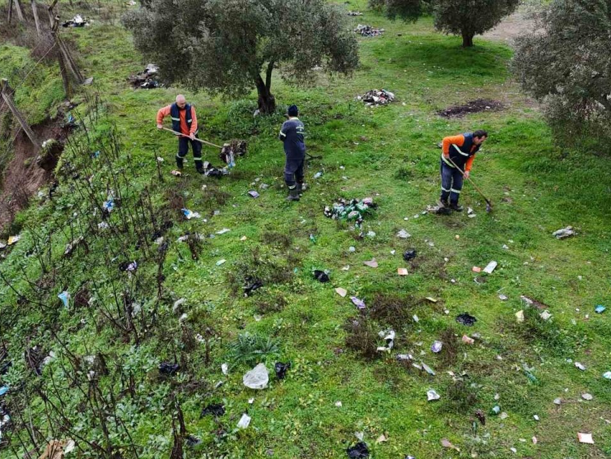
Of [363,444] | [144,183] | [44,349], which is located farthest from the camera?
[144,183]

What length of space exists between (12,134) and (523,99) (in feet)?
54.6

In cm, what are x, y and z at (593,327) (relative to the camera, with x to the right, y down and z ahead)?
(397, 136, 599)

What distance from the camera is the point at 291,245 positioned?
813cm

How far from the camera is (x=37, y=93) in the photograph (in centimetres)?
1624

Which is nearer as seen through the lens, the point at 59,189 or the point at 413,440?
the point at 413,440

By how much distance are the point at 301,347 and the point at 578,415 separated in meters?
3.36

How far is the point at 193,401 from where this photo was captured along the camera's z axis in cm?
544

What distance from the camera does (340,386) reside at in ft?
17.9

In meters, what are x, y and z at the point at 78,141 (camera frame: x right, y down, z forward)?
(-5.95, -2.31, 12.43)

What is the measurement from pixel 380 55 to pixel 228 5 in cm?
1012

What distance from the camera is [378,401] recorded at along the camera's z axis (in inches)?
206

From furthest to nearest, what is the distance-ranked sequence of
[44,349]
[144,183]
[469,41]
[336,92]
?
[469,41]
[336,92]
[144,183]
[44,349]

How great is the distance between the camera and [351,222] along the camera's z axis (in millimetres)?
8661

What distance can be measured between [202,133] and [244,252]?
575 cm

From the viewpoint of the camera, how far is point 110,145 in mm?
11921

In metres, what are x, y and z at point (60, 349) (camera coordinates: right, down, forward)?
(-3.46, 1.70, 6.69)

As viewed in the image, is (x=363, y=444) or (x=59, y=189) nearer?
(x=363, y=444)

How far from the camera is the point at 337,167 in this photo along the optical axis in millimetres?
10715

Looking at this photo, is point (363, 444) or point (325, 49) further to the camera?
point (325, 49)

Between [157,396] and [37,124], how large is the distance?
41.6 ft

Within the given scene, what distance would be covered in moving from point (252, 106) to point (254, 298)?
8345 mm

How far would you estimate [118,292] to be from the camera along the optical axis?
7618 millimetres
